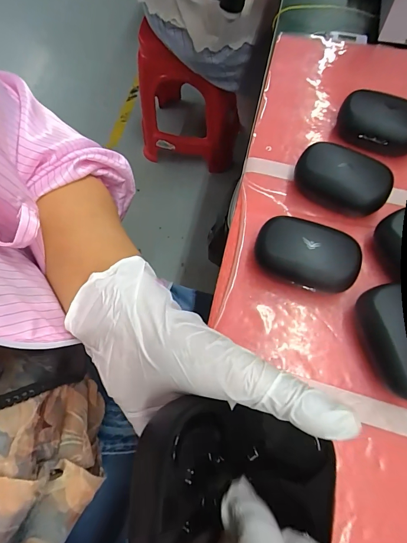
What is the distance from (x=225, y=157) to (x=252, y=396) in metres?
1.18

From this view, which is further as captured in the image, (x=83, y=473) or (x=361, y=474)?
(x=361, y=474)

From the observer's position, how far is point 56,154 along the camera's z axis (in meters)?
0.23

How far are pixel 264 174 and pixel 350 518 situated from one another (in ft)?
0.97

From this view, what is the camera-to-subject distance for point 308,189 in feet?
1.04

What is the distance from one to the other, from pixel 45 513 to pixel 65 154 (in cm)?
23.7

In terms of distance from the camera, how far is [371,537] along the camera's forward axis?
22.1cm

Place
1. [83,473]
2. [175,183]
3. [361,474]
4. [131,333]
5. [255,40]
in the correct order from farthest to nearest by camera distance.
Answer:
[175,183]
[255,40]
[361,474]
[83,473]
[131,333]

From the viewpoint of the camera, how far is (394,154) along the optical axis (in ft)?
1.10

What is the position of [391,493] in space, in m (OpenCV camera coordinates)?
(0.130, 0.154, 0.230)

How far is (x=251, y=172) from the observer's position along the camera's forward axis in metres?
0.35

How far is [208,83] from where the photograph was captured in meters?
0.99

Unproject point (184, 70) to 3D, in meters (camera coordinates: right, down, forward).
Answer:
(-0.054, -0.581, 0.957)

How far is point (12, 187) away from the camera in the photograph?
17.6 cm

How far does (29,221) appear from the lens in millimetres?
189

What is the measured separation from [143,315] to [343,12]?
1.725ft

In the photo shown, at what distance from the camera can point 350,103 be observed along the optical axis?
33.2cm

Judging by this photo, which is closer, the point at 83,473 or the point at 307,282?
the point at 83,473

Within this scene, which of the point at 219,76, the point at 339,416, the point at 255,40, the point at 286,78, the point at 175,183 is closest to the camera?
the point at 339,416

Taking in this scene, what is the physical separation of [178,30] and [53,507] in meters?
1.01

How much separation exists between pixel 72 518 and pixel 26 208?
194 mm

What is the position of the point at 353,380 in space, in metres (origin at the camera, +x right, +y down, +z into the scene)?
(0.118, 0.086, 0.262)

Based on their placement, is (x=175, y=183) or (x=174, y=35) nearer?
(x=174, y=35)
